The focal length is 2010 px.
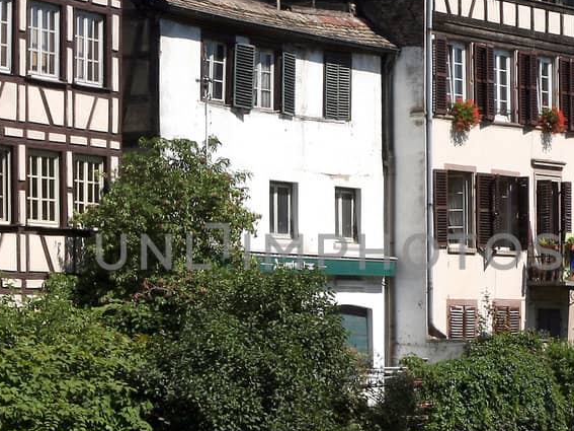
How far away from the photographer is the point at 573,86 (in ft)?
148

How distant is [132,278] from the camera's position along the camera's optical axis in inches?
1246

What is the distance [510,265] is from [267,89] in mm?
8145

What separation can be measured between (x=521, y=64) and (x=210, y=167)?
12251 mm

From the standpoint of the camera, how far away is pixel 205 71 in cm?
3630

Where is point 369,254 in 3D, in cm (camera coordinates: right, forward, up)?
(167, 4094, -78)

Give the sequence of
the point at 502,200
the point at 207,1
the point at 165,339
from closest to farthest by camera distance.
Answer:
the point at 165,339 → the point at 207,1 → the point at 502,200

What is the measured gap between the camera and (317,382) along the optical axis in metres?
28.4

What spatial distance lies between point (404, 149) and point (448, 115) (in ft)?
4.02

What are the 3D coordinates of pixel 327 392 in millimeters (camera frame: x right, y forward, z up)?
(579, 28693, -2531)

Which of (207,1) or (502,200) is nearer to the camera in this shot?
(207,1)

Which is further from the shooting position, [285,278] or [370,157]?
[370,157]

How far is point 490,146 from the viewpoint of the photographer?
42.9 m

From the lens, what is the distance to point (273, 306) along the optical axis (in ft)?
95.4

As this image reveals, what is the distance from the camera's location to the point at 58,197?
32.8 meters

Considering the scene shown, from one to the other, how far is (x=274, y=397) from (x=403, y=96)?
14.7m

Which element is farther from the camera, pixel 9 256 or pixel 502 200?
pixel 502 200

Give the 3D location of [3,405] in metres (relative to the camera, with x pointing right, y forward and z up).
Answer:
(-3.59, 25.52, -2.40)

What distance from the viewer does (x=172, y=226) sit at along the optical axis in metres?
32.2

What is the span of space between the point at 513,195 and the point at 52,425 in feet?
65.9

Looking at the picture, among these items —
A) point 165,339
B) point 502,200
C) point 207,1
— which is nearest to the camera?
point 165,339

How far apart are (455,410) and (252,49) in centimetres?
803

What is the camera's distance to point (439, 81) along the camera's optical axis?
41.5 metres
